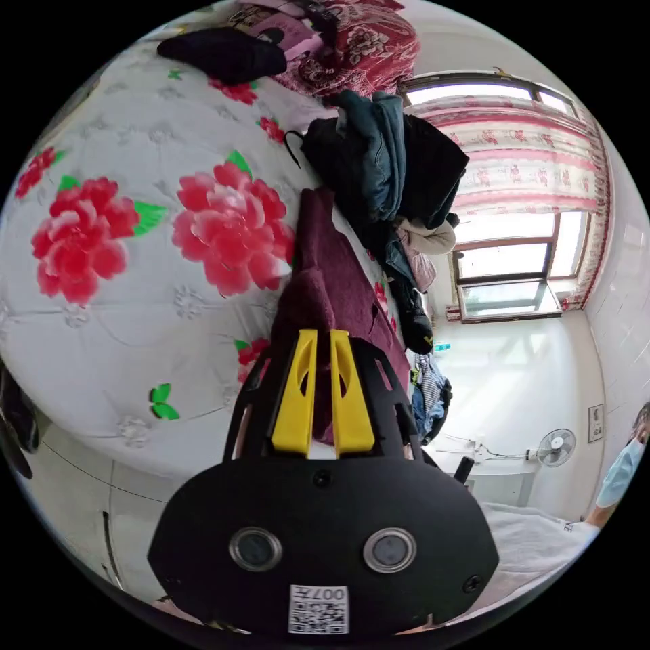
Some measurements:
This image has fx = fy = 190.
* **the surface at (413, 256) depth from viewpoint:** 1.072 meters.
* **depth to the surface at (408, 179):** 0.664 meters.
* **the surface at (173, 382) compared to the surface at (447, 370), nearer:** The surface at (173, 382).
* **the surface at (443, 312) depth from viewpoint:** 4.057 meters.
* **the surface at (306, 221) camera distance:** 0.530 meters.
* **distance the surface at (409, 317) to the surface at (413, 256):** 0.524 meters.
